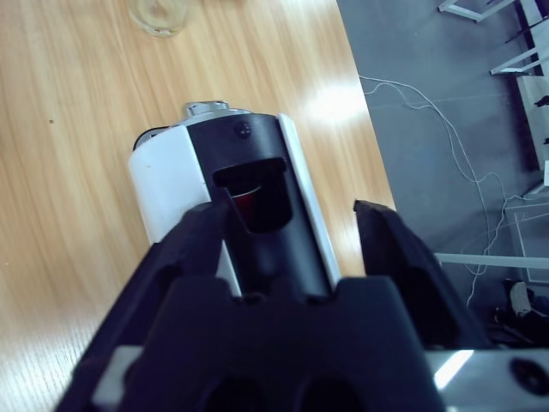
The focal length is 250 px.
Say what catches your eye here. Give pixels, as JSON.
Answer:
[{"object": "red capsule", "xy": [246, 199]}]

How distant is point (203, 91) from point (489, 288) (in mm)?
2533

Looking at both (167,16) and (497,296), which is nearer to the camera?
(167,16)

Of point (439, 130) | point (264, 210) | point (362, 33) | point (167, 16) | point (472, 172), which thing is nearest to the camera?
point (264, 210)

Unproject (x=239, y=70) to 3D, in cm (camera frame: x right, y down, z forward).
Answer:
(-6.0, -20.9, 36.2)

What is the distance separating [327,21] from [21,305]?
1.912 feet

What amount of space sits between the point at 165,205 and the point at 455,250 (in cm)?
220.2

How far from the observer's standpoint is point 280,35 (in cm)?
40.0

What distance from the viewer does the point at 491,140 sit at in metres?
2.244

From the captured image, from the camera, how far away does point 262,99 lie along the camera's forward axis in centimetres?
37.6

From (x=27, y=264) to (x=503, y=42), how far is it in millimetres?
3918

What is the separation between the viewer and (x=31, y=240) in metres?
0.244

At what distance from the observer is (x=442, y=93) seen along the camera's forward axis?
6.338 ft

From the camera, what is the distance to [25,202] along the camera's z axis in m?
0.244

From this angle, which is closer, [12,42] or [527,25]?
[12,42]

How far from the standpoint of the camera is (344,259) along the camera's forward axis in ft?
1.380

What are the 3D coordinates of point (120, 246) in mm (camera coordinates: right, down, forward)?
(-177, 32, 279)

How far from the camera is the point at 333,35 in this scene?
1.481 ft
